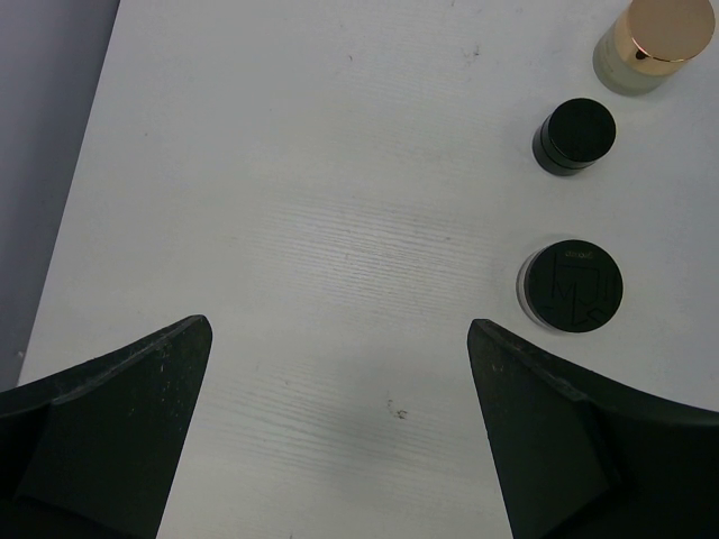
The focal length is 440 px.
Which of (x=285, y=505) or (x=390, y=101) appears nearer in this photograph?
(x=285, y=505)

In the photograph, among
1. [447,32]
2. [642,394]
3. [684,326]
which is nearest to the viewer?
[642,394]

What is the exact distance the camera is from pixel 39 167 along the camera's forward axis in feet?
1.107

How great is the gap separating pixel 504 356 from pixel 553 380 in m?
0.025

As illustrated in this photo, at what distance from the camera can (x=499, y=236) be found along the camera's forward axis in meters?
0.316

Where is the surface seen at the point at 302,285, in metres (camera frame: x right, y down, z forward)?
(-0.038, 0.006, 0.320)

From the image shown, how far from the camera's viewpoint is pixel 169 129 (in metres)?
0.335

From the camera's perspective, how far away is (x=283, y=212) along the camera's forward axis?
32.5cm

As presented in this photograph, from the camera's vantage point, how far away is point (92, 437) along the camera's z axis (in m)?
0.084

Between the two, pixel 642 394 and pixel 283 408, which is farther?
pixel 283 408

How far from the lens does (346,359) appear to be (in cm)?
31.3

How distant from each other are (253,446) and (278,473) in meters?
0.026

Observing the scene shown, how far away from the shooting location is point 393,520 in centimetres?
30.2

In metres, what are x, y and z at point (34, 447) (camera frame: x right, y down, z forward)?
(-0.051, 0.027, 0.069)

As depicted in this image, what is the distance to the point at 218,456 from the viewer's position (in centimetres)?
31.1

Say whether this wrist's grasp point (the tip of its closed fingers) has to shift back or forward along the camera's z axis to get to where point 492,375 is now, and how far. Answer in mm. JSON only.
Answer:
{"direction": "back", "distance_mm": 24}

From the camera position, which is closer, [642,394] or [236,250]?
[642,394]

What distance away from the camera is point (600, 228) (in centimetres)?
31.3

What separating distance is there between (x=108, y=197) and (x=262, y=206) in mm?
120

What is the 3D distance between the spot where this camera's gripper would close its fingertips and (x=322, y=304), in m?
0.169

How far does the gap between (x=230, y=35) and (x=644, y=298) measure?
365 mm

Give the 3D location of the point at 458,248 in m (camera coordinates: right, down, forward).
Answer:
(0.075, -0.020, 0.317)

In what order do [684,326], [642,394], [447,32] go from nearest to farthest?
[642,394], [684,326], [447,32]

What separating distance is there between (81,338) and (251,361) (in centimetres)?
13.0

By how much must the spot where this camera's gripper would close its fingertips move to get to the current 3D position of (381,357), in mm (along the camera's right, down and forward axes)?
(24, 40, 163)

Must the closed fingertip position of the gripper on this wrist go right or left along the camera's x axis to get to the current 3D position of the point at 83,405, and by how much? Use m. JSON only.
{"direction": "left", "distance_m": 0.045}

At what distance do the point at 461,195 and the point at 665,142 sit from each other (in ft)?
0.505
